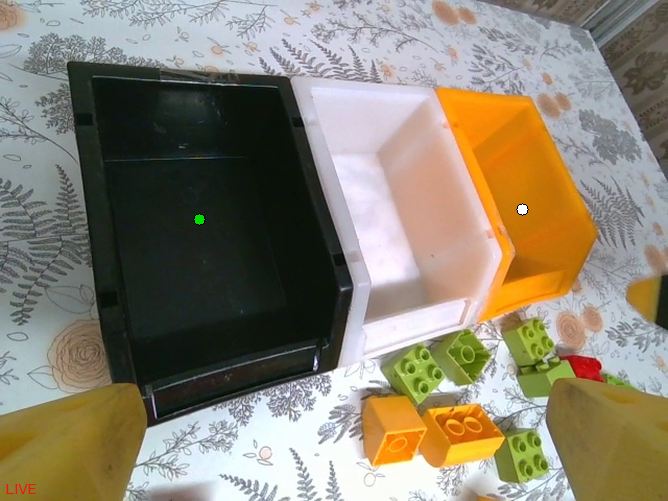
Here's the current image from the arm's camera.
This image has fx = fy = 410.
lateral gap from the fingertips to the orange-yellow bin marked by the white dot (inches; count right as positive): 6.8
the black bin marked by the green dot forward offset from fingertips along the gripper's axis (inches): 7.4
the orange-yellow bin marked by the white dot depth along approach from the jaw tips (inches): 11.7
